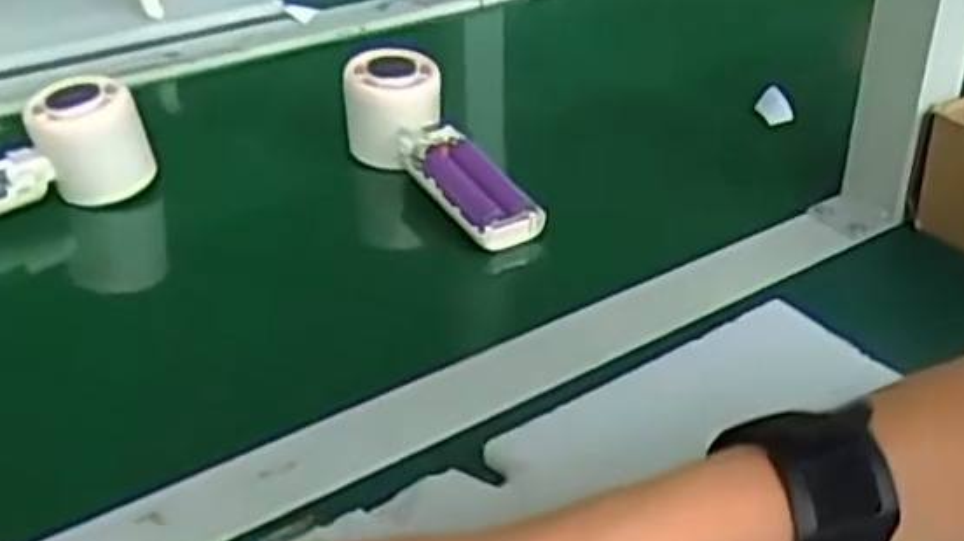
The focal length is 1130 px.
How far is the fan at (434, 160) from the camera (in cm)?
66.3
